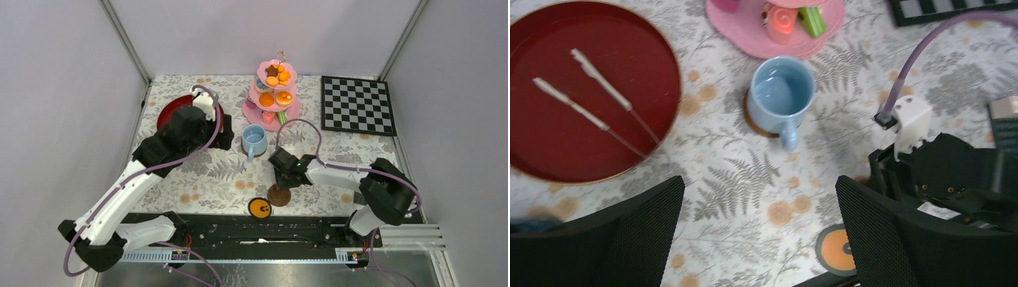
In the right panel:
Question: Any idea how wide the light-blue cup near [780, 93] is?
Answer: 9 cm

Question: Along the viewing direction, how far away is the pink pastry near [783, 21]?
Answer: 44 cm

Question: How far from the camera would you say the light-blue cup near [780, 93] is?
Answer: 44 cm

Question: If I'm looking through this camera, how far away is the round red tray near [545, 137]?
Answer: 40 cm

